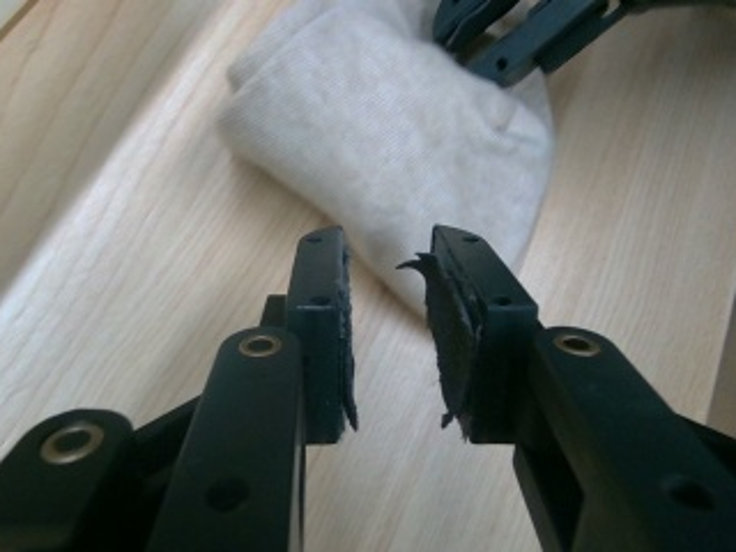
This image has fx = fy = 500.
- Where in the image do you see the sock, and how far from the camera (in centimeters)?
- (x=394, y=127), 13.0 cm
